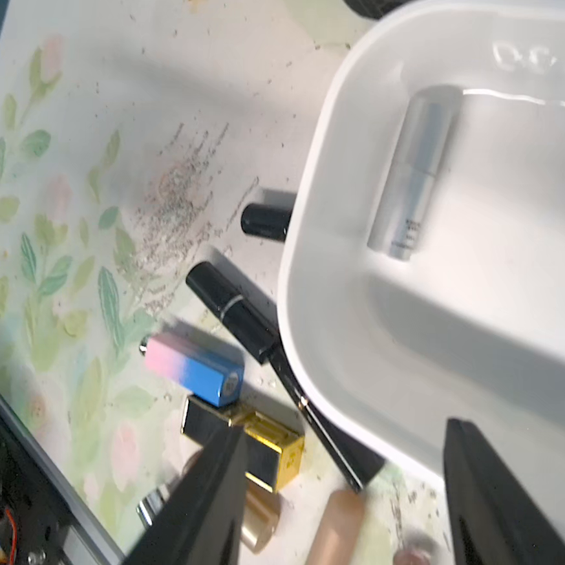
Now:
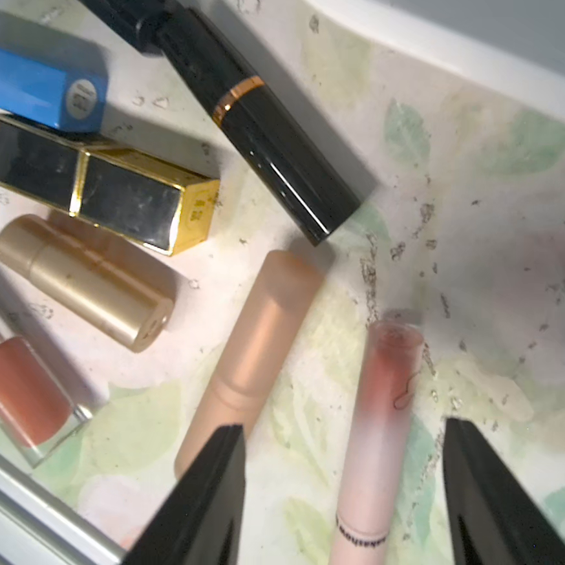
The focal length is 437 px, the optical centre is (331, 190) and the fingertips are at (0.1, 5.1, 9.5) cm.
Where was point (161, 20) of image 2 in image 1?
[272, 349]
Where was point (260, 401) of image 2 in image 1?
out of view
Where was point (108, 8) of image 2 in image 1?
[246, 341]
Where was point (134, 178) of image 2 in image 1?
[255, 443]
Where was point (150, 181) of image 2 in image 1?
[264, 446]
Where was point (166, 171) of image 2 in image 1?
[273, 433]
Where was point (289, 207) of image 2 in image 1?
[340, 468]
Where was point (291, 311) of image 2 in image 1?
[346, 539]
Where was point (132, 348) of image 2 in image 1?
[254, 550]
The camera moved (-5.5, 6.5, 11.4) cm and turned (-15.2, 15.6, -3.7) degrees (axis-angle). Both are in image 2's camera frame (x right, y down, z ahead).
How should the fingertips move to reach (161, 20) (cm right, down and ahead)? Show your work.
Match in image 1: (272, 349)
Lens distortion: small, but non-square pixels can throw off triangulation
Depth ≈ 14.2 cm
Right of the camera ≈ -5.6 cm
Down from the camera ≈ -5.2 cm
From the fingertips = (right, down, depth) - fingertips = (-5.6, -5.2, 14.2) - (0.1, 5.1, 9.5) = (-5.7, -10.3, 4.7) cm
Would closing now pinch that exact spot? no
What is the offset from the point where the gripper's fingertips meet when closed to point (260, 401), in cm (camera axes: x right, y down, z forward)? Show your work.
Match in image 1: out of view, so can't triangulate
Depth ≈ 15.1 cm
Right of the camera ≈ -2.5 cm
Down from the camera ≈ 6.8 cm
From the fingertips = (right, down, depth) - fingertips = (-2.5, 6.8, 15.1) - (0.1, 5.1, 9.5) = (-2.6, 1.7, 5.6) cm
Would closing now pinch that exact spot? no
